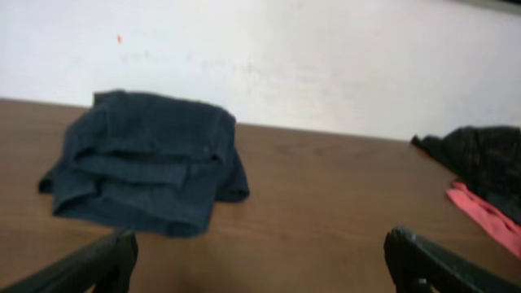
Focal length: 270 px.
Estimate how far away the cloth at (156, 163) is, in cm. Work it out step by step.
Actual size ~ 28.4 cm
Edges: (63, 148), (246, 179)
Size in pixels = sqrt((246 - 63)**2 + (179 - 148)**2) = 186 px
Depth = focal length * actual size / size in pixels = 270 * 28.4 / 186 = 41.2 cm
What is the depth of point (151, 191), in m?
0.393
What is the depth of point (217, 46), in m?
0.572
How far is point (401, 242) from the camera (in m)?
0.085
